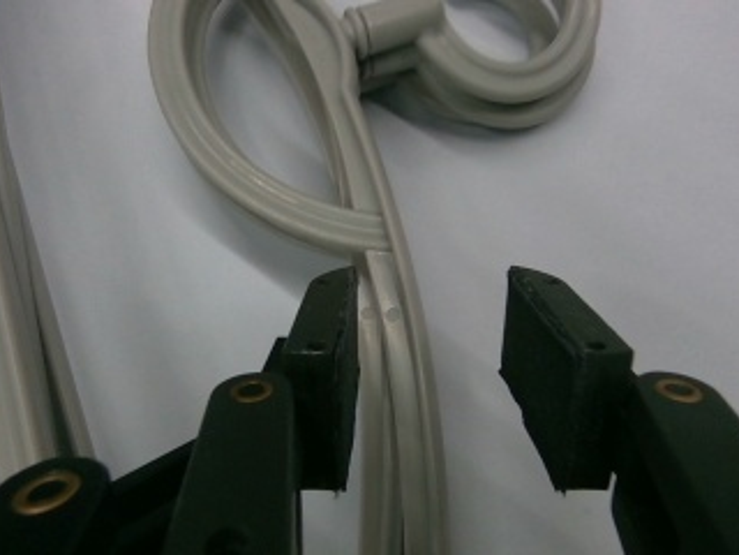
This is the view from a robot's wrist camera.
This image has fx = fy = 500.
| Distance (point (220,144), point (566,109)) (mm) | 115 |
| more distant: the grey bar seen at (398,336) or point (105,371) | point (105,371) |
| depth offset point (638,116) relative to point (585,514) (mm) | 37 |
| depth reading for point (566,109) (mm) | 166 |
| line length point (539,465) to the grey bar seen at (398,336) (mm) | 62 |
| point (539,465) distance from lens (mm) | 132 |
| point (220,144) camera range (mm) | 120 |
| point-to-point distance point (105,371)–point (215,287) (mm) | 38 |
